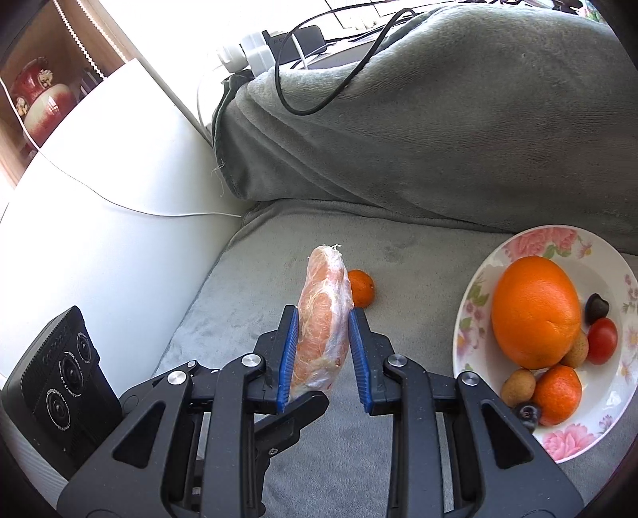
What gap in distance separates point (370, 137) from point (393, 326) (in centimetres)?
15.9

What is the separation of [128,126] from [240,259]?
294 mm

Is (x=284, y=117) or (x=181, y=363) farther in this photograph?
(x=181, y=363)

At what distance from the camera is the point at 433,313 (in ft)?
0.611

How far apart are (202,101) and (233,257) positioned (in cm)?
27.7

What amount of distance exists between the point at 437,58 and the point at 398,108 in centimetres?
5.0

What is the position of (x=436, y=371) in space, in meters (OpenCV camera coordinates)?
(0.088, 0.092, 0.156)

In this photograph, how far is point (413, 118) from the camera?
144 millimetres

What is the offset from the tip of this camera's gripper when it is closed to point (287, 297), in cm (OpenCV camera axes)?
(-4.0, 1.7, 15.1)

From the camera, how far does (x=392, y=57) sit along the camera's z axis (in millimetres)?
107

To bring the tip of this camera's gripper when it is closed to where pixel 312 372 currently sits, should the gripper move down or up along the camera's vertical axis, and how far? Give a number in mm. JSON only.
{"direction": "down", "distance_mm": 22}

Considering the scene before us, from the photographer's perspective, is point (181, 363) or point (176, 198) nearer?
point (181, 363)

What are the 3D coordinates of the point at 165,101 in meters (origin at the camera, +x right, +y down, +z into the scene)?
(-0.256, -0.248, 0.288)

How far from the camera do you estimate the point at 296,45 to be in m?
0.167

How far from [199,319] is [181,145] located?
0.941ft

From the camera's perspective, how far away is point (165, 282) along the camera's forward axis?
349mm

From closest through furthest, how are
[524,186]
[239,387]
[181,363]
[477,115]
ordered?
[239,387]
[477,115]
[524,186]
[181,363]

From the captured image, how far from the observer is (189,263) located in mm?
381

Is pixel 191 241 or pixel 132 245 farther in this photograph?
pixel 191 241

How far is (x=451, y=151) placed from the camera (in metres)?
0.150

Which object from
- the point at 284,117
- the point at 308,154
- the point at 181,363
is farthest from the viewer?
the point at 181,363

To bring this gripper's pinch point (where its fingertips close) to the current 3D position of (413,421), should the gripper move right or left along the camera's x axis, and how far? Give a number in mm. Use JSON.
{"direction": "right", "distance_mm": 23}

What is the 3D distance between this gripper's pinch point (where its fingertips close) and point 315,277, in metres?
0.023

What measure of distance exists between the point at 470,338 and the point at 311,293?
0.372 feet

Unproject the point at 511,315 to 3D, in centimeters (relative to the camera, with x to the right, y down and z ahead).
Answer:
(11.1, 3.7, 10.8)

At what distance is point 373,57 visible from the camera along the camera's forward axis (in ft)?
0.382

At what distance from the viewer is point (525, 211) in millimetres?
155
